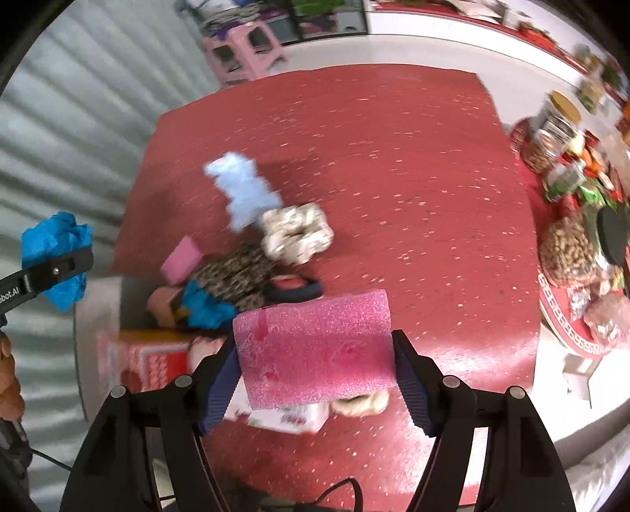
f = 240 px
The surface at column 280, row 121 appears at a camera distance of 35 centimetres.
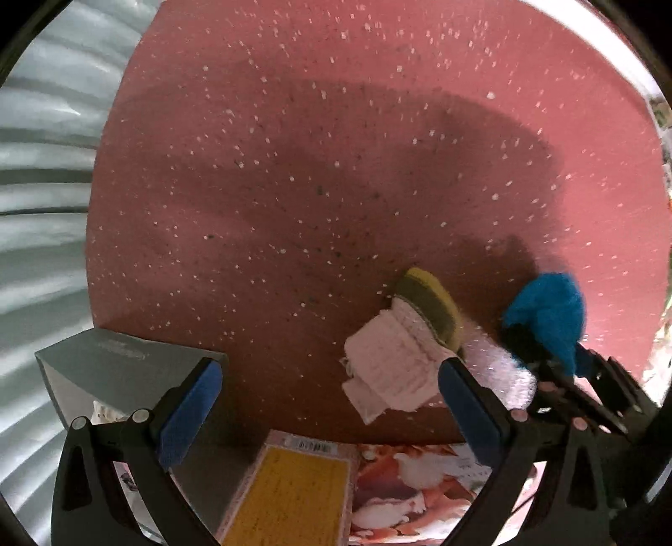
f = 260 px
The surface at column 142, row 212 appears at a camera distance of 18 centimetres.
